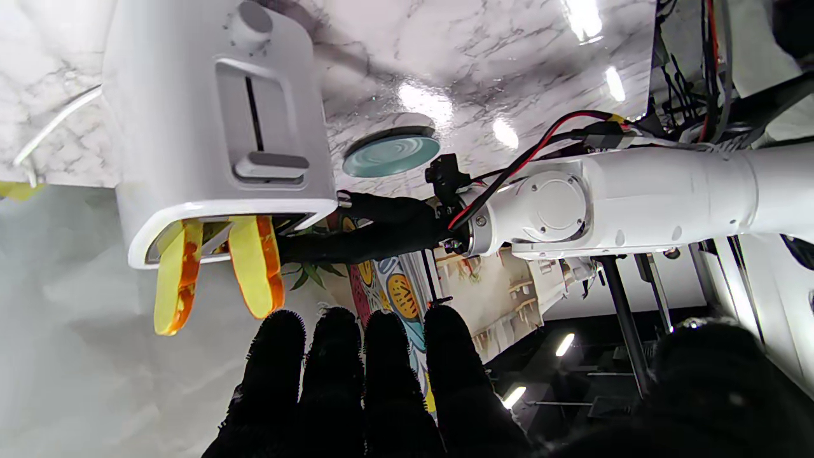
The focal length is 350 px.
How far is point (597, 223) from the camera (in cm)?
35.5
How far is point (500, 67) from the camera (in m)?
0.446
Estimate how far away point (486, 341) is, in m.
2.957
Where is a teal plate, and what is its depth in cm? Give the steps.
Location: (394, 154)
Edge pixels: (343, 169), (438, 142)
Size in pixels = sqrt((438 - 343)^2 + (169 - 142)^2) = 99 px
Actual size ≈ 17.7 cm
Distance = focal length * actual size / size in pixels = 350 * 17.7 / 99 = 62.6 cm
